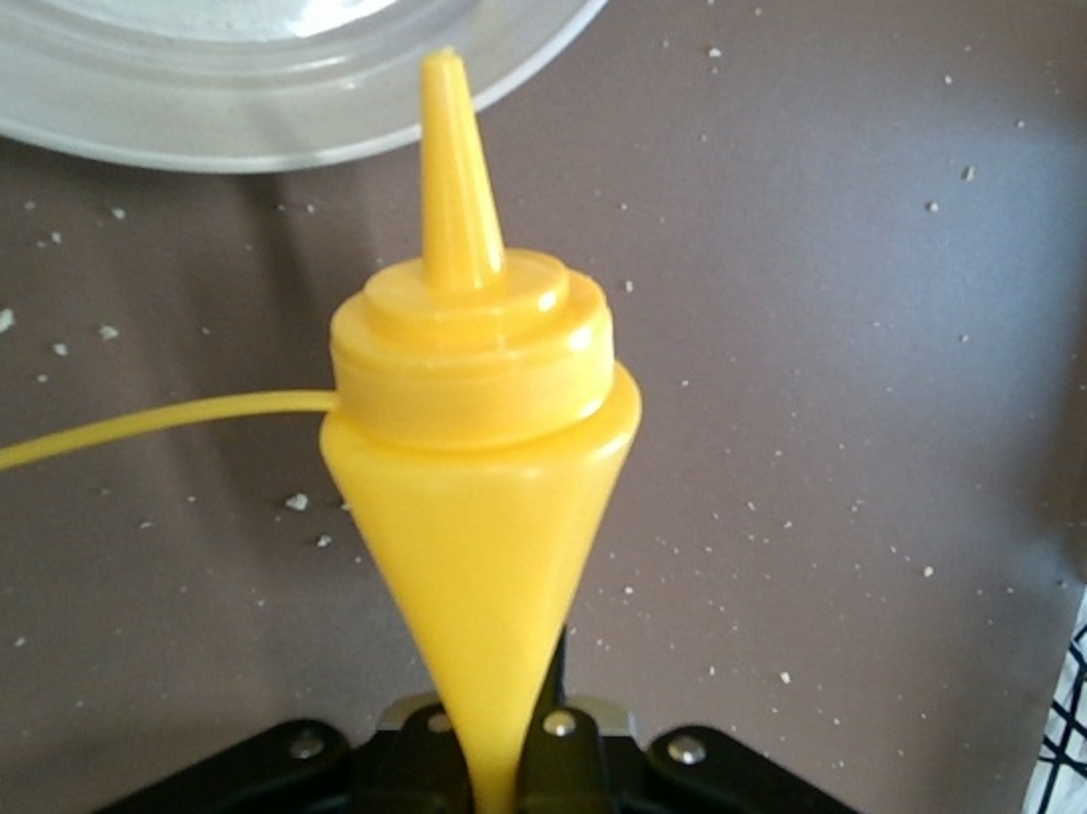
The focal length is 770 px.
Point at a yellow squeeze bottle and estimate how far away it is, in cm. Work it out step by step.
Pixel: (479, 431)
Endpoints: (328, 416), (608, 496)
Size in pixels = sqrt((608 - 328)**2 + (496 - 416)**2) = 291 px
Real size ~ 4.0 cm
Depth = focal length * real size / size in pixels = 770 * 4.0 / 291 = 10.6 cm
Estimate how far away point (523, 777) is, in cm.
10.5
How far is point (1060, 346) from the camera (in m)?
0.35
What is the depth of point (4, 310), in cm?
15.8
